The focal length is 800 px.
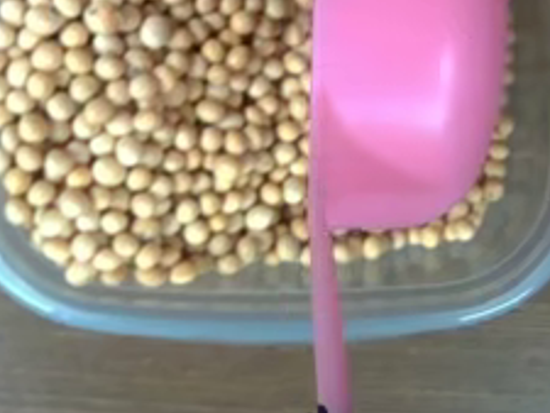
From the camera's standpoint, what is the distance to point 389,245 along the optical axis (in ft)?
0.762

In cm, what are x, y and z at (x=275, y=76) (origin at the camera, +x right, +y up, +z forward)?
(0.1, 3.6, 21.7)

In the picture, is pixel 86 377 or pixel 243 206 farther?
pixel 86 377

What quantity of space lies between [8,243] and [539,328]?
17.9 centimetres

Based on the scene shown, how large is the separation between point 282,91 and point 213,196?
0.035m

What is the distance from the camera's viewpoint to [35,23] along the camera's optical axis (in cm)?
19.0

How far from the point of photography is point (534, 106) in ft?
0.698

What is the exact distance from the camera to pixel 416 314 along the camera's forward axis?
201mm

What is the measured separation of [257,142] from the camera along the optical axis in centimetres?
21.4

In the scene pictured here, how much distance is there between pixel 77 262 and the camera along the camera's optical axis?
20.3 centimetres

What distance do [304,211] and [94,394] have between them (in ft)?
0.361

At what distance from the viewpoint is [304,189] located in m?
0.221

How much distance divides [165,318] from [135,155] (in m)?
0.041

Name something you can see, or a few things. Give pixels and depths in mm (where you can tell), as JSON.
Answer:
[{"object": "small round tan-yellow beans", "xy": [155, 84], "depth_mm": 198}, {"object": "pink plastic scoop", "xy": [407, 37]}]

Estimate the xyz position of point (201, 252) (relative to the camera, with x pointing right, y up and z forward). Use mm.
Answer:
(-19, -12, 217)

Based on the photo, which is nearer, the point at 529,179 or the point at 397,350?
the point at 529,179

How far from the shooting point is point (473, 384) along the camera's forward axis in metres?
0.280
